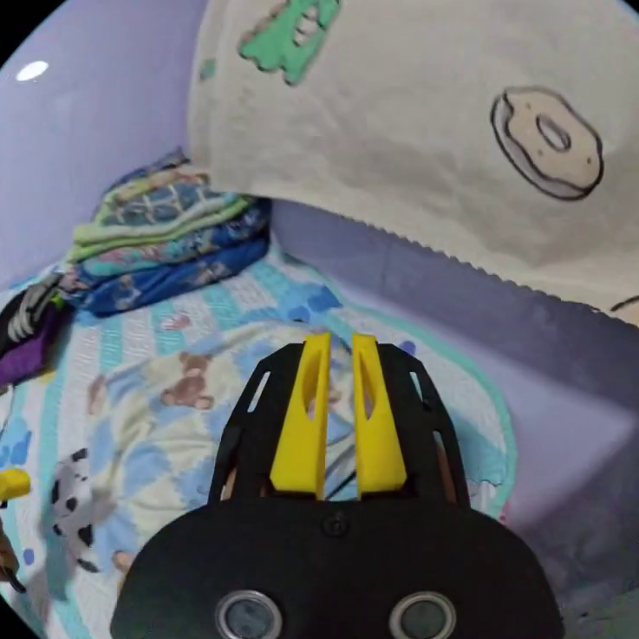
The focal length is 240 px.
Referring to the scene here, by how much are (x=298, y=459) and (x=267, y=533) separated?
0.024m

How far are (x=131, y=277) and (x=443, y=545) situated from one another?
2.250ft

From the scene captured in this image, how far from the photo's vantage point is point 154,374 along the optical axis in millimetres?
352

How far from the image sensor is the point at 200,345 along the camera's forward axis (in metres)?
0.409

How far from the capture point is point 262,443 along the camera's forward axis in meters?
0.068

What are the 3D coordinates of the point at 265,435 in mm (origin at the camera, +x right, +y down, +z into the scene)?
(-17, 36, 70)

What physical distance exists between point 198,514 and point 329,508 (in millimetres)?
32

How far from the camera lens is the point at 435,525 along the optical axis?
0.038m

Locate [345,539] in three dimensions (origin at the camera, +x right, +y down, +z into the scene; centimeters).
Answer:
(0.4, 4.5, 3.8)

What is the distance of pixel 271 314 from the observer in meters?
0.493

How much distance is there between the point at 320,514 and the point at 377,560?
16 millimetres

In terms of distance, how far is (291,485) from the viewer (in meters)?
0.056

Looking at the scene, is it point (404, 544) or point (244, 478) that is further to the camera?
point (244, 478)

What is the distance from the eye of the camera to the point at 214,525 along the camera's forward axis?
41 millimetres

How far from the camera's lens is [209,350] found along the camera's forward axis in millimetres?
396

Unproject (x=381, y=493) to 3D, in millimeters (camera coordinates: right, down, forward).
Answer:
(16, 46, 54)

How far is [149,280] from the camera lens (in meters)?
0.523

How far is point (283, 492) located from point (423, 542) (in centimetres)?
3.8
